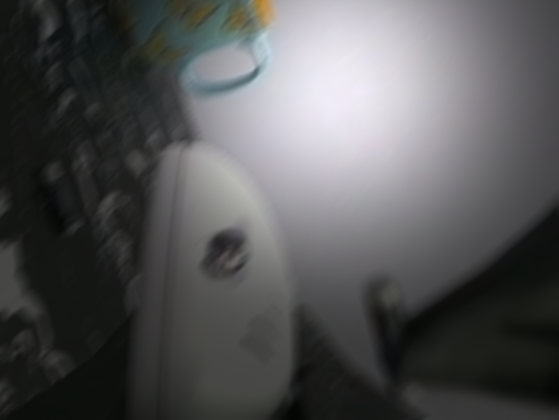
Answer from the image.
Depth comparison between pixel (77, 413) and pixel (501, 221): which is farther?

pixel (501, 221)

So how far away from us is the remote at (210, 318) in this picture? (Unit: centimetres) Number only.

8.7

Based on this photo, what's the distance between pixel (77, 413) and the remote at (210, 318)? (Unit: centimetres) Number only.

2.0

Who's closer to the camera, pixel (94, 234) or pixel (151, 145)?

pixel (94, 234)

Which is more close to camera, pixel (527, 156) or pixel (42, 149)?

pixel (42, 149)

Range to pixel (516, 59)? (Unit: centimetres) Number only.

75.9

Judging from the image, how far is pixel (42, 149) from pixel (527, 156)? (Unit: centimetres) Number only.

51.2

